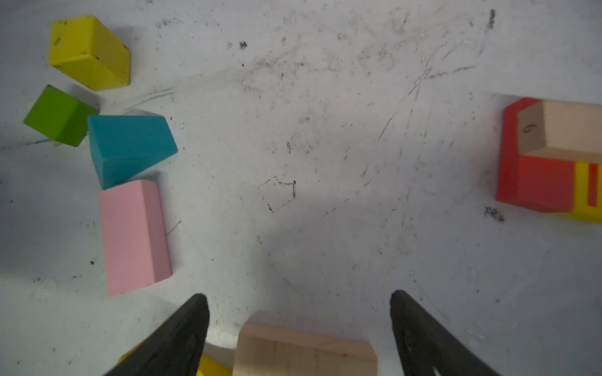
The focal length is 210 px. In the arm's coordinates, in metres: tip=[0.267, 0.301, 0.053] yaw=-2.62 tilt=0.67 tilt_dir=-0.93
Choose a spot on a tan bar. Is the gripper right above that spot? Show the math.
Tan bar: at (306, 349)
Spot straight below the gripper: (301, 281)
Error right in the picture ≈ 0.004 m
Error up in the picture ≈ -0.030 m
Picture right, in the arm's axes = (cos(yaw), sin(yaw)) = (cos(-2.62), sin(-2.62)) = (-0.867, -0.498)
Picture up, in the arm's axes = (-sin(yaw), cos(yaw)) = (0.498, -0.867)
Move = error right × picture right + error up × picture up = 0.004 × (-0.867, -0.498) + (-0.030) × (0.498, -0.867) = (-0.018, 0.024) m
New position = tip + move = (0.267, 0.301) + (-0.018, 0.024) = (0.249, 0.325) m
Distance to move = √((-0.018)² + 0.024²) = 0.030 m
Lined up (within 0.02 m)? 0.030 ≥ 0.02, so no
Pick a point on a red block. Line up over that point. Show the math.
Red block: at (534, 185)
Spot straight below the gripper: (301, 281)
Error right in the picture ≈ 0.132 m
Error up in the picture ≈ 0.052 m
Picture right, in the arm's axes = (cos(yaw), sin(yaw)) = (cos(-2.62), sin(-2.62)) = (-0.867, -0.498)
Picture up, in the arm's axes = (-sin(yaw), cos(yaw)) = (0.498, -0.867)
Move = error right × picture right + error up × picture up = 0.132 × (-0.867, -0.498) + 0.052 × (0.498, -0.867) = (-0.089, -0.111) m
New position = tip + move = (0.267, 0.301) + (-0.089, -0.111) = (0.178, 0.190) m
Distance to move = √((-0.089)² + (-0.111)²) = 0.142 m
Lined up before the move (within 0.02 m)? 0.142 ≥ 0.02, so no
